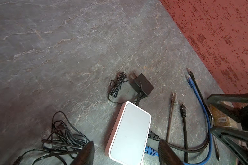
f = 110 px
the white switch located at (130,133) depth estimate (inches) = 8.3
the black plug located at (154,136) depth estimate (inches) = 10.2
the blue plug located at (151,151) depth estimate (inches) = 8.9
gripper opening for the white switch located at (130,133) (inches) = 2.9
